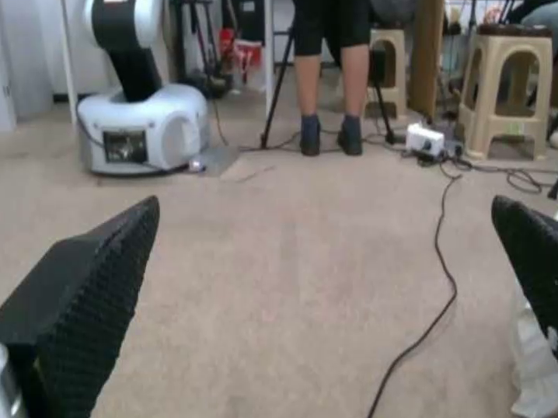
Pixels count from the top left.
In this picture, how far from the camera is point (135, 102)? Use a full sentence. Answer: Point (135, 102) has a depth from the camera of 167.4 centimeters.
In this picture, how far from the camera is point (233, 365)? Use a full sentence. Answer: Point (233, 365) has a depth from the camera of 77.1 centimeters.
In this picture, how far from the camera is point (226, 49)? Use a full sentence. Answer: Point (226, 49) has a depth from the camera of 315.0 centimeters.
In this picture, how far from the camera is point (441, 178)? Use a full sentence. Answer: Point (441, 178) has a depth from the camera of 150.4 centimeters.
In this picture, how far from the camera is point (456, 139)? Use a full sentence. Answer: Point (456, 139) has a depth from the camera of 180.1 centimeters.
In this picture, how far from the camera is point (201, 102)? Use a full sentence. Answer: Point (201, 102) has a depth from the camera of 173.7 centimeters.
